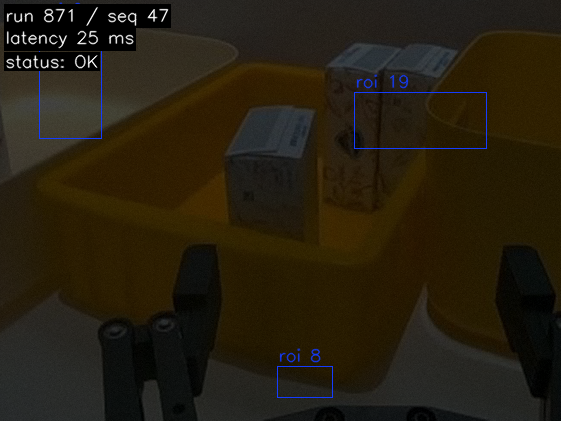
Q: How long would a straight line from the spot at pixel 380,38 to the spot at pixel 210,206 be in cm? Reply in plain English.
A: It comes to 18.0cm.
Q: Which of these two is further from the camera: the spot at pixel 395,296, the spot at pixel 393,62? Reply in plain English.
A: The spot at pixel 393,62 is further away.
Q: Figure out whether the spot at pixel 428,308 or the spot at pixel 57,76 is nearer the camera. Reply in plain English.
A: The spot at pixel 428,308 is in front.
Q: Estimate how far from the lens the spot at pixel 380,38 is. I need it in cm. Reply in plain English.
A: Maybe 49.9cm.
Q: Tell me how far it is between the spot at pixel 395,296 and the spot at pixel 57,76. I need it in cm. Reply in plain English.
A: roughly 42.8cm
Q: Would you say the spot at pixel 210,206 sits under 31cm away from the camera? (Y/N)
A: N.
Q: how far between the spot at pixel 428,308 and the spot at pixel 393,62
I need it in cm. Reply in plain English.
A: The distance is about 15.4cm.
